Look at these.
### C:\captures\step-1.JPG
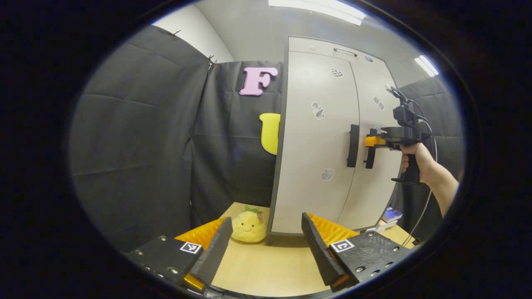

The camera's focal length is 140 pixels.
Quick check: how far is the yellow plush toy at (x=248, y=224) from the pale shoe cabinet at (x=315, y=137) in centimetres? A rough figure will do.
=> 51
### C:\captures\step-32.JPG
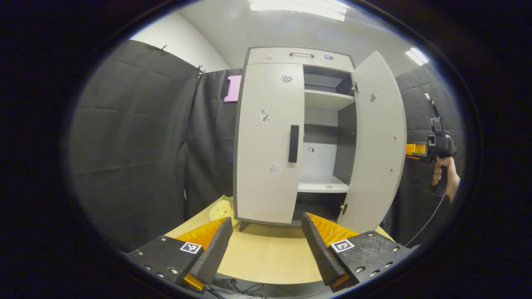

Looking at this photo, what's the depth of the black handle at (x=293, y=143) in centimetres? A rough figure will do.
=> 49
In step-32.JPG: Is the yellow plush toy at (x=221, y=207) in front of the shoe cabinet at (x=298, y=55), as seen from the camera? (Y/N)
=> N.
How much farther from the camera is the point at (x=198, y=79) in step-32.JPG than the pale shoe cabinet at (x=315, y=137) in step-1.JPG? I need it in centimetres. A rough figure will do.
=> 77
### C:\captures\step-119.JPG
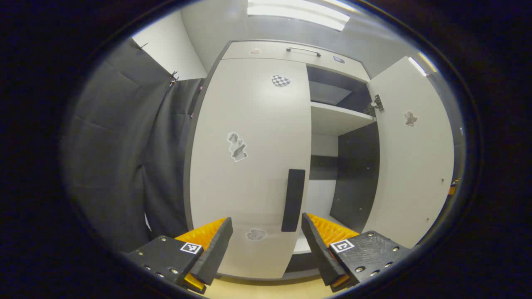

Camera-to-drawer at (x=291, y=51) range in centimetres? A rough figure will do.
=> 34
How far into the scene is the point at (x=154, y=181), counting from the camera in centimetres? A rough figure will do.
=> 73
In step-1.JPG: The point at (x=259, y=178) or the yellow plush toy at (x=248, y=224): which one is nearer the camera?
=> yellow plush toy at (x=248, y=224)
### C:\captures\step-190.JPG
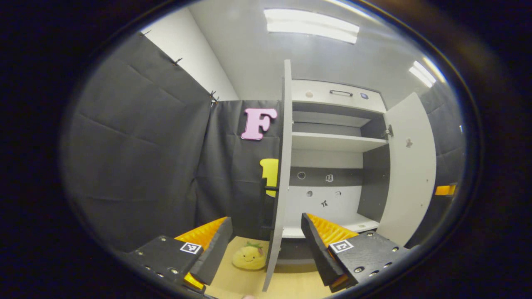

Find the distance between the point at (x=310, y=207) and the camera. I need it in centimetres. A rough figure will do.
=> 55
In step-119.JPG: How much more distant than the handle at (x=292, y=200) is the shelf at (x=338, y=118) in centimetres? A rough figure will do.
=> 13
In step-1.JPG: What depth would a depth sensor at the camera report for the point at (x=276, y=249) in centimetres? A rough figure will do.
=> 48
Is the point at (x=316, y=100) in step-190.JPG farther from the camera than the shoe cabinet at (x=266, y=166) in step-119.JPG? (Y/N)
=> Y.
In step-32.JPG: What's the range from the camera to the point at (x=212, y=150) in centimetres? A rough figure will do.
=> 117
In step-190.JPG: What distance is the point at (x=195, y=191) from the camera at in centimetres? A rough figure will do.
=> 90
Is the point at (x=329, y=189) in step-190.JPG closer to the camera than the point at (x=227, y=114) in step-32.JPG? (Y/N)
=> Y.
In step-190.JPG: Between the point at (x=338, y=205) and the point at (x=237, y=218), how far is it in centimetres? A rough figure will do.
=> 64
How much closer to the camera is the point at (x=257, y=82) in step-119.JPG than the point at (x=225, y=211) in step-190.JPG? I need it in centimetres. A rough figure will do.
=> 51
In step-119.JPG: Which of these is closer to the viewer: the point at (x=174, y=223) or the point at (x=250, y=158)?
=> point at (x=250, y=158)
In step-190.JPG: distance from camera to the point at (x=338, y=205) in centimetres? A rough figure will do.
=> 52
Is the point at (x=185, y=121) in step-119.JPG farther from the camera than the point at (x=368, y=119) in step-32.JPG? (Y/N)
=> Y.
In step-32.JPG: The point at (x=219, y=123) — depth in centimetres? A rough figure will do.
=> 117
